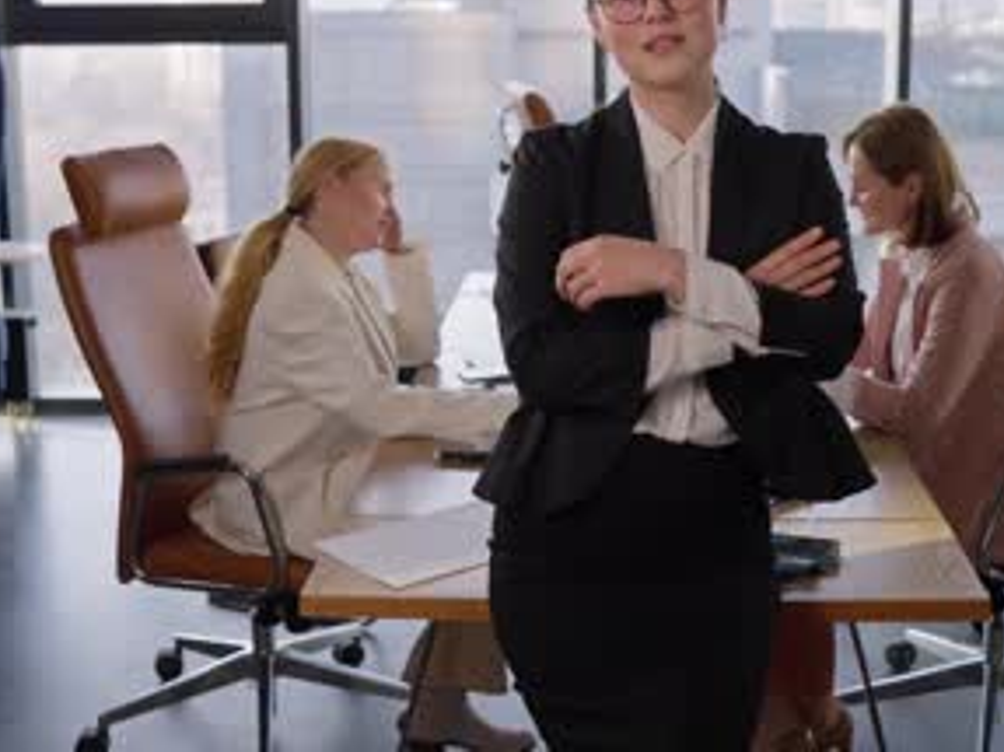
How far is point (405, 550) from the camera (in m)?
2.246
